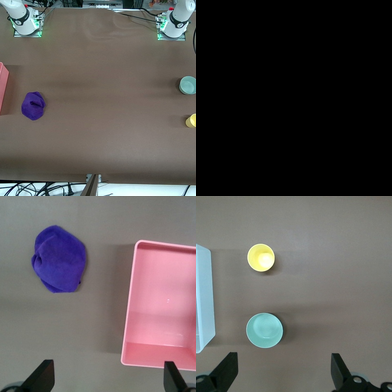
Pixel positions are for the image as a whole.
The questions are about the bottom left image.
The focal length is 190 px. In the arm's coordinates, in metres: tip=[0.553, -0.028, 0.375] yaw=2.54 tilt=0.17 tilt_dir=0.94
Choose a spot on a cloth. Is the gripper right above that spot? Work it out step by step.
Cloth: pixel (59, 266)
Going straight down, the gripper lands at: (118, 280)
Offset right in the picture ≈ -0.144 m
Offset up in the picture ≈ 0.049 m
Picture right, in the arm's axes = (cos(yaw), sin(yaw)) = (cos(2.54), sin(2.54)) = (-0.824, 0.566)
Picture up, in the arm's axes = (-sin(yaw), cos(yaw)) = (-0.566, -0.824)
Move = offset right · picture right + offset up · picture up = -0.144 · (-0.824, 0.566) + 0.049 · (-0.566, -0.824) = (0.091, -0.122) m
Goal = tip + move = (0.553, -0.028) + (0.091, -0.122) = (0.644, -0.150) m
Distance to move = √(0.091² + (-0.122)²) = 0.152 m
Lined up (within 0.02 m)? 0.152 ≥ 0.02, so no
